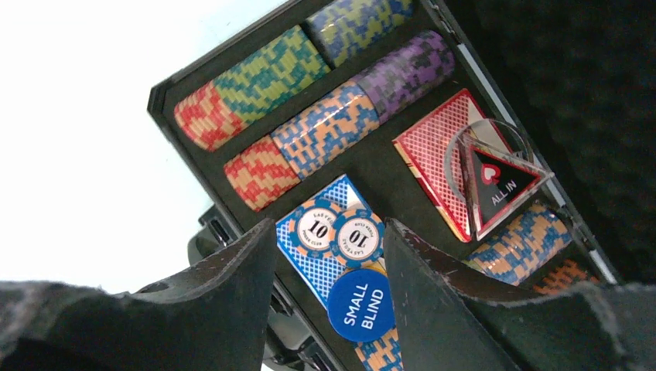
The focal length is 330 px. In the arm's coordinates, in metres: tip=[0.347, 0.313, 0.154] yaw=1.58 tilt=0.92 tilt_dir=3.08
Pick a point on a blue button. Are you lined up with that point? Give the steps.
Blue button: at (360, 313)
Spot straight below the gripper: (319, 216)
Error right in the image ≈ 0.027 m
Error up in the image ≈ -0.064 m
Image right, in the arm's axes = (cos(yaw), sin(yaw)) = (cos(1.58), sin(1.58)) = (-0.009, 1.000)
Image up, in the arm's axes = (-sin(yaw), cos(yaw)) = (-1.000, -0.009)
Move = error right × image right + error up × image up = 0.027 × (-0.009, 1.000) + (-0.064) × (-1.000, -0.009) = (0.064, 0.028) m
Target = tip + move = (0.347, 0.313) + (0.064, 0.028) = (0.411, 0.341) m
Length of the move = √(0.064² + 0.028²) = 0.070 m
Lined up (within 0.02 m)? 0.070 ≥ 0.02, so no
